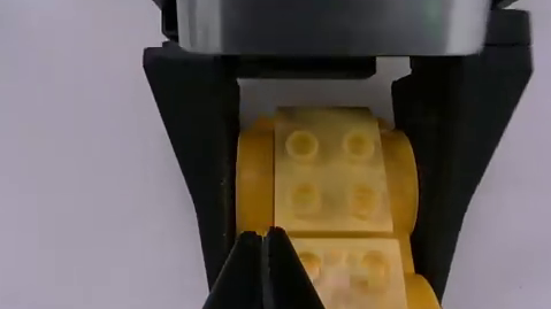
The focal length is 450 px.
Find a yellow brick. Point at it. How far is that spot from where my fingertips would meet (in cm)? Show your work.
Where the fingertips would meet: pixel (262, 254), depth: about 9.5 cm
Yellow brick: pixel (330, 170), depth: about 12.5 cm
Forward = object depth - fingertip depth = 12.5 - 9.5 = 3.0 cm
Right of the fingertips: about 1.9 cm
Down from the fingertips: about -1.2 cm
Straight-line distance = sqrt(forward^2 + right^2 + down^2) = sqrt(3.0^2 + 1.9^2 + (-1.2)^2) = 3.7 cm
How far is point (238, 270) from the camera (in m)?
0.073
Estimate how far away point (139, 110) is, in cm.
18.9
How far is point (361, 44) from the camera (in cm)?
8.4
